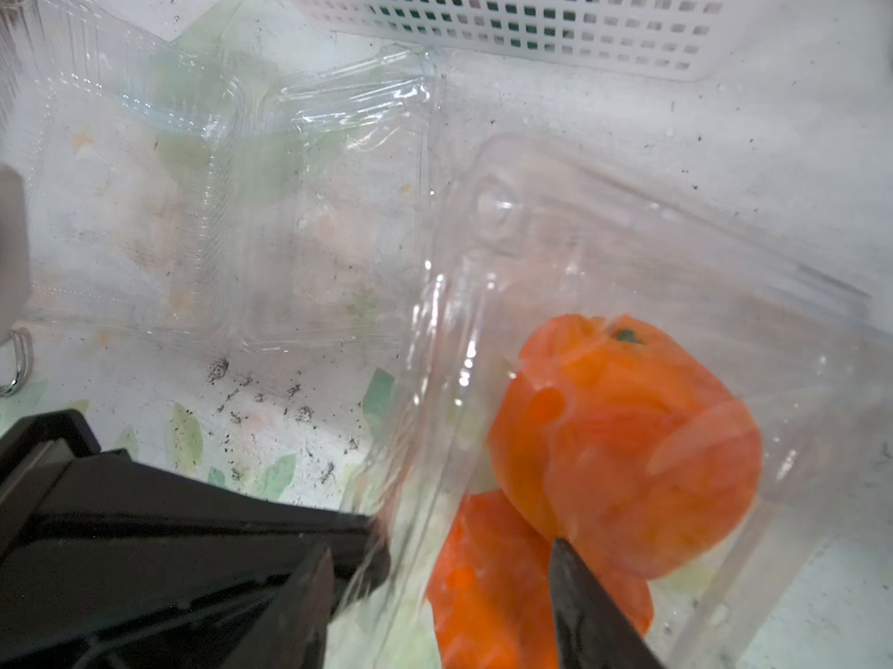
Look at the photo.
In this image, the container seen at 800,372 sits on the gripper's right.
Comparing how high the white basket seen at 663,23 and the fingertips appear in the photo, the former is higher.
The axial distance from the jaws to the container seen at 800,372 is 11 cm.
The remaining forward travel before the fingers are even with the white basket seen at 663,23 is 18 cm.
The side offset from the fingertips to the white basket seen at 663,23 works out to 11 cm to the right.
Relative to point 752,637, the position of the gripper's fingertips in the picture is higher.
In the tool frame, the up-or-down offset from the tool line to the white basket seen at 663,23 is 13 cm up.
